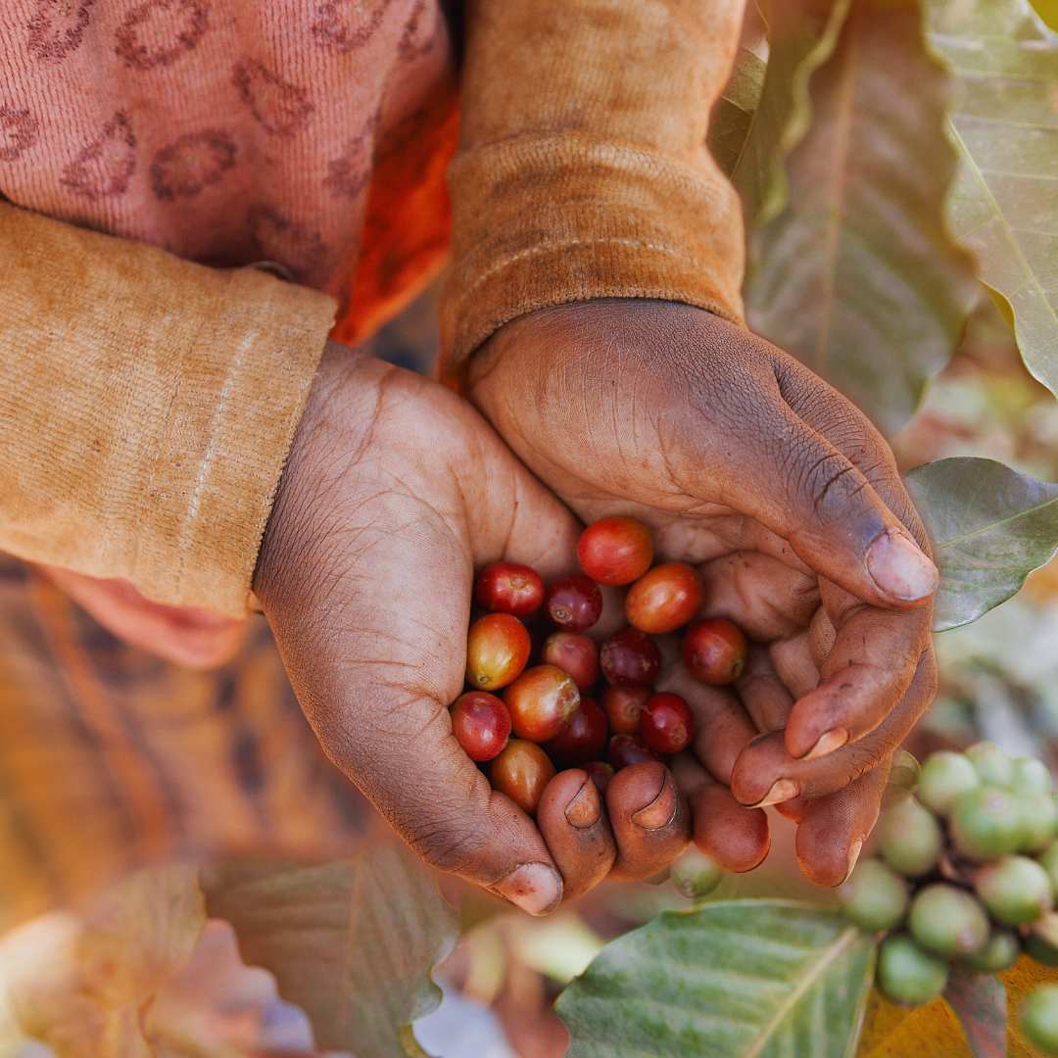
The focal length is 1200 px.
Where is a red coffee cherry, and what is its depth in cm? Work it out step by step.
Position in the image: (664, 598)
Opposite edges: (629, 621), (700, 576)
Size in pixels = sqrt((700 - 629)^2 + (621 - 576)^2) = 84 px
Real size: about 1.7 cm
Distance = focal length * real size / size in pixels = 1200 * 1.7 / 84 = 24.3 cm
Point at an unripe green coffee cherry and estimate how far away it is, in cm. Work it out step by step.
Position in the image: (948, 921)
Opposite edges: (911, 901), (986, 940)
Size in pixels = sqrt((986 - 911)^2 + (940 - 901)^2) = 85 px
Real size: about 1.4 cm
Distance = focal length * real size / size in pixels = 1200 * 1.4 / 85 = 19.8 cm
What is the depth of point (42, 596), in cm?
30.6
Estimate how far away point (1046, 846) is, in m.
0.201
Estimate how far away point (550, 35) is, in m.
0.244
